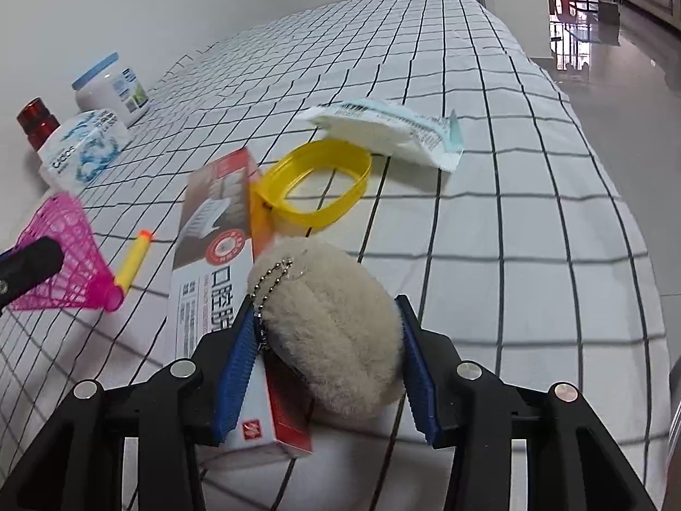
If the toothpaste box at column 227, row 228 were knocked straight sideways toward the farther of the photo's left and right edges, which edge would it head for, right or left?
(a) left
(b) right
(b)
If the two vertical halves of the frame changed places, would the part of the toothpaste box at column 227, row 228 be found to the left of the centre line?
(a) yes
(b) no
(b)
